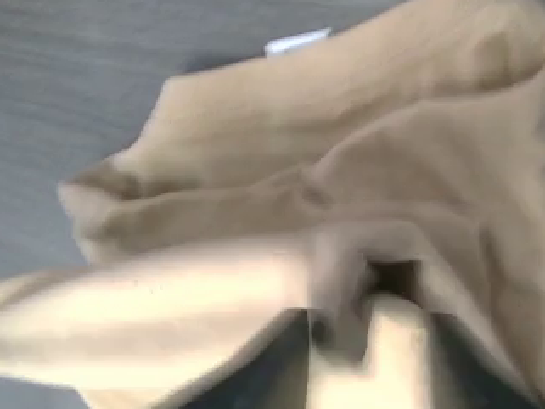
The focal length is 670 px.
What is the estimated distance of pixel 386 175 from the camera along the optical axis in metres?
0.228

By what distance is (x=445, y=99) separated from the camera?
0.208 m

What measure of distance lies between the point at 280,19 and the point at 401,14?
55 millimetres

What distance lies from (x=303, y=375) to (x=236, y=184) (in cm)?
16.8

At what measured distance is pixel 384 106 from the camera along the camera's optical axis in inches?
8.96

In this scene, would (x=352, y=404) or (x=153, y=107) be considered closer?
(x=352, y=404)

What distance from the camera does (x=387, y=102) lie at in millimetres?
226

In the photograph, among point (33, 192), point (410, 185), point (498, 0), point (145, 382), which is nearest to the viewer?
point (498, 0)

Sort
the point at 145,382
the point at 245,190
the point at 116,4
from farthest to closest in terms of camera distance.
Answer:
the point at 116,4 > the point at 245,190 > the point at 145,382

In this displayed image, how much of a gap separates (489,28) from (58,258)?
32.3 centimetres

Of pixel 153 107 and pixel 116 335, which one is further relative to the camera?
pixel 153 107

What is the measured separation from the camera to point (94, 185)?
341 millimetres

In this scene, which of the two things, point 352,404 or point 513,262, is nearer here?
point 513,262

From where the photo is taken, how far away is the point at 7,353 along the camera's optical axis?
0.281 meters

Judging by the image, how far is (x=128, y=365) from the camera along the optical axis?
25.6 cm

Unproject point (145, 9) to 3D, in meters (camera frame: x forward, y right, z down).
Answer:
(0.300, -0.053, -0.083)

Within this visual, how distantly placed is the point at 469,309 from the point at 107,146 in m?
0.223

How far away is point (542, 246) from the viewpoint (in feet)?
0.656

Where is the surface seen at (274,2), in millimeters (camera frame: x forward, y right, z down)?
(251, 1, -74)

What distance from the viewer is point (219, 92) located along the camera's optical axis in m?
0.273

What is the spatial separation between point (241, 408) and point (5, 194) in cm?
40.1

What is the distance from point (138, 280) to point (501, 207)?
0.127m

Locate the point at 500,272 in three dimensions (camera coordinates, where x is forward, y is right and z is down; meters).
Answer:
(0.210, 0.075, 0.022)
